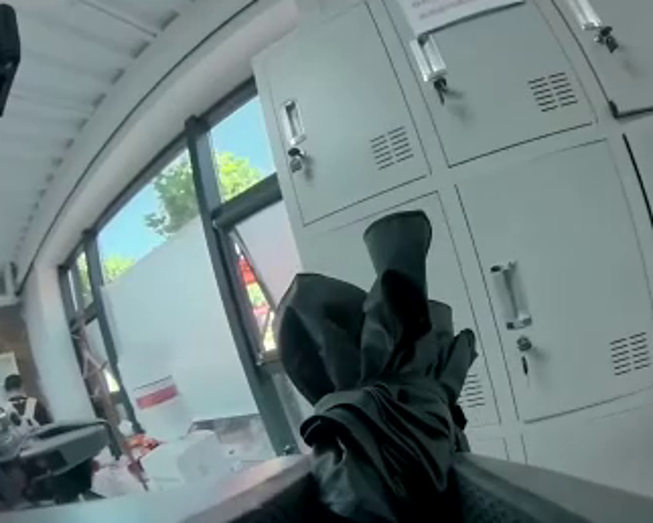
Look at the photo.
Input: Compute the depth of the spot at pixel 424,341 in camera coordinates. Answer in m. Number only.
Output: 0.115
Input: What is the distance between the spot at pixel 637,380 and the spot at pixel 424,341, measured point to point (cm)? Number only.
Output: 54.2
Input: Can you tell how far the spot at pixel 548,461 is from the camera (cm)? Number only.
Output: 39.2
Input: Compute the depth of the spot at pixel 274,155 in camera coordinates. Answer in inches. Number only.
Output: 26.3
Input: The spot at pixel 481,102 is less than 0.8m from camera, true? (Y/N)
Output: Y
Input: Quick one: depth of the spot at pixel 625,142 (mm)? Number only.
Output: 345
